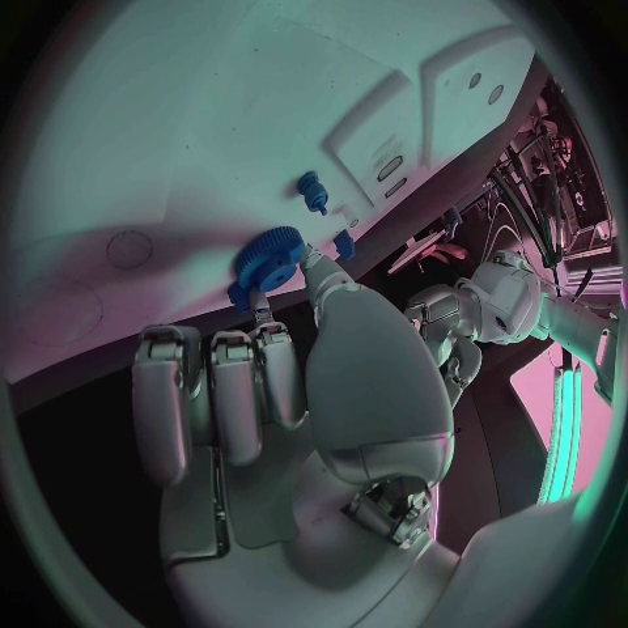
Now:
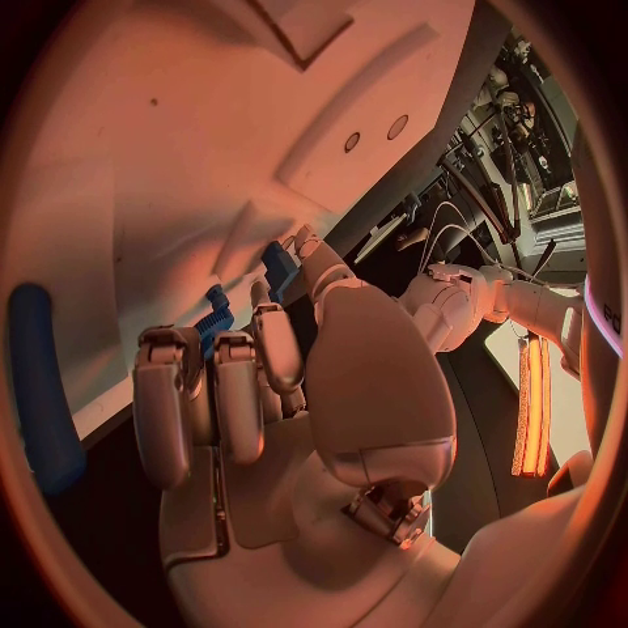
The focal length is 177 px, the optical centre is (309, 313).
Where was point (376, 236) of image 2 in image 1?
[412, 248]
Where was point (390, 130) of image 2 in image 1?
[491, 92]
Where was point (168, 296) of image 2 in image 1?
[271, 124]
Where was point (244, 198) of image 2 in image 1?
[397, 62]
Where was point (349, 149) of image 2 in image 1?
[469, 88]
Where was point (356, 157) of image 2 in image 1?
[468, 102]
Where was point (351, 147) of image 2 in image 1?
[471, 85]
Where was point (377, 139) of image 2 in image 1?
[483, 95]
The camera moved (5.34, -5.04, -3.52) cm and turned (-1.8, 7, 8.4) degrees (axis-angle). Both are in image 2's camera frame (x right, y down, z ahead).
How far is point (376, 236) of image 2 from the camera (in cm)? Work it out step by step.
Match in image 1: (412, 248)
Lens distortion: too large to triangulate
Depth by eye ≈ 148.6 cm
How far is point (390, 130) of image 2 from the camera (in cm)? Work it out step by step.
Match in image 1: (491, 92)
Lens distortion: too large to triangulate
Depth by eye ≈ 9.0 cm
